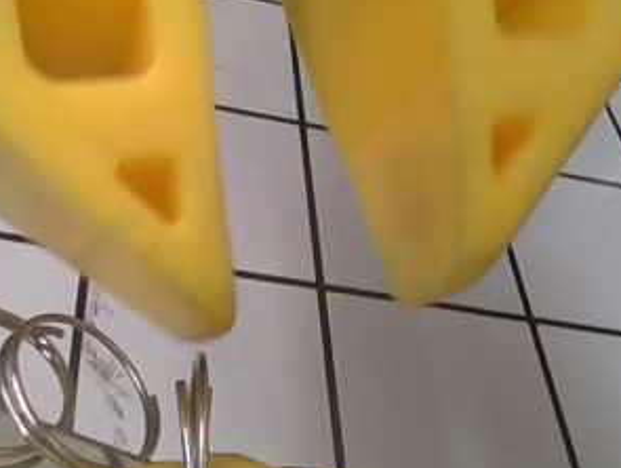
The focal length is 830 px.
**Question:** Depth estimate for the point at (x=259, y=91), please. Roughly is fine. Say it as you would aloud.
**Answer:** forty-three centimetres

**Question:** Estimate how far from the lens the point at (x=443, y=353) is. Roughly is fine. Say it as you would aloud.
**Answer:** thirty-six centimetres

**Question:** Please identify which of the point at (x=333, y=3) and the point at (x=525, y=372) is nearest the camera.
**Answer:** the point at (x=333, y=3)

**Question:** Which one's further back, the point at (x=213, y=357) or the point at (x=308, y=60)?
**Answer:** the point at (x=213, y=357)

